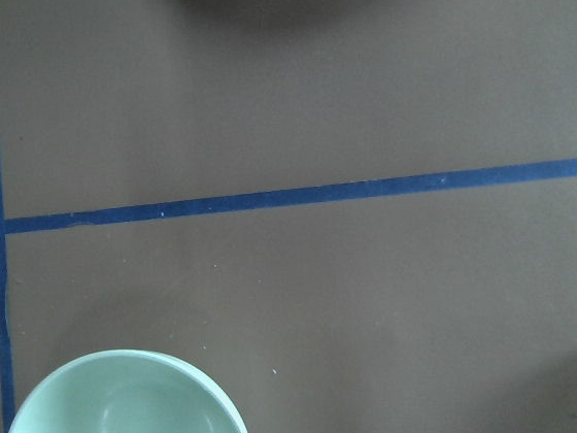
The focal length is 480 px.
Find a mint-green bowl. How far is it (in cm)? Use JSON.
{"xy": [120, 420], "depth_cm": 29.4}
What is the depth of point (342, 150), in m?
0.283
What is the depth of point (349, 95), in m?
0.283
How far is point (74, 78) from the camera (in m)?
0.308
